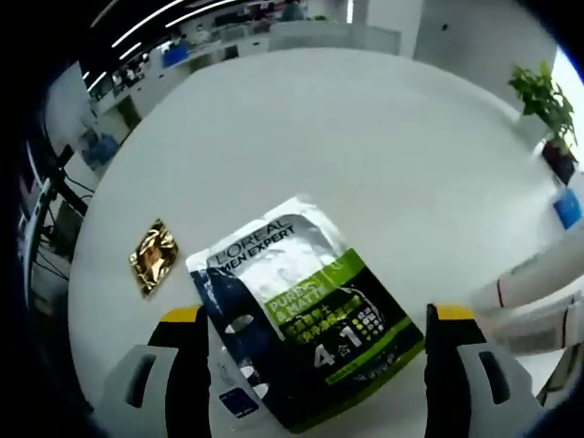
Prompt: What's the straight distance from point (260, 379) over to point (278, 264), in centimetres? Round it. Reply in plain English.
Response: The straight-line distance between point (260, 379) and point (278, 264) is 9 cm.

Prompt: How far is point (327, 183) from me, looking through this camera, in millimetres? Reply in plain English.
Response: Measured from the camera, point (327, 183) is 174 mm away.

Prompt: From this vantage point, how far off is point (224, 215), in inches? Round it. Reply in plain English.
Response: Relative to the camera, point (224, 215) sits at a depth of 6 in.

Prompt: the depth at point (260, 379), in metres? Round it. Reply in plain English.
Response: The camera sees point (260, 379) at a depth of 0.10 m.

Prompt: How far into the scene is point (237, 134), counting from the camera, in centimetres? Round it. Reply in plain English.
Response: From where the picture was taken, point (237, 134) is about 22 cm away.

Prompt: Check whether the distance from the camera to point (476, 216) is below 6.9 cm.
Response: no

